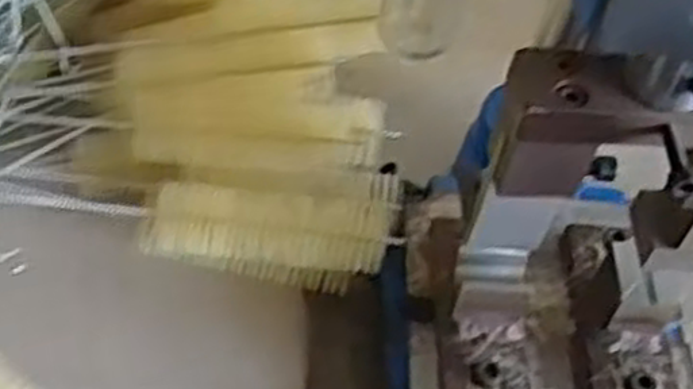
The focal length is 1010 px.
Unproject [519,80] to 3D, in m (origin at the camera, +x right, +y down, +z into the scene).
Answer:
(0.061, -0.041, 0.368)

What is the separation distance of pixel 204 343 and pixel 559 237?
0.611 ft

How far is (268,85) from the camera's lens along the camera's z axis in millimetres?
507

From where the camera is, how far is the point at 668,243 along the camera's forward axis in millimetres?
424

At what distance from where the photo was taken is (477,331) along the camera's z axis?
47.3 cm

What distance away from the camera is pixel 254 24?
50.5 cm

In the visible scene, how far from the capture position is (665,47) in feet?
0.925

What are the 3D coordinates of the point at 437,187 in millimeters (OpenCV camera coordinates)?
(47, -4, 545)

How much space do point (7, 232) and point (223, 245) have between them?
0.120 m

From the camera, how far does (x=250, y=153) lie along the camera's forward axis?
1.684ft

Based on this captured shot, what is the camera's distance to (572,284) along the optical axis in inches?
19.84

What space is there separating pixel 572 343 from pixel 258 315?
15.2 centimetres

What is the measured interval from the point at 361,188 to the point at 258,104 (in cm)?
6.7

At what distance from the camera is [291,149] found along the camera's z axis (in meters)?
0.512

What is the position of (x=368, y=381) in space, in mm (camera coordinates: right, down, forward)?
(9, 90, 489)

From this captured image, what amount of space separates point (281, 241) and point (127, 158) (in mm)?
99

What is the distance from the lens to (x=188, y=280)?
51.8cm
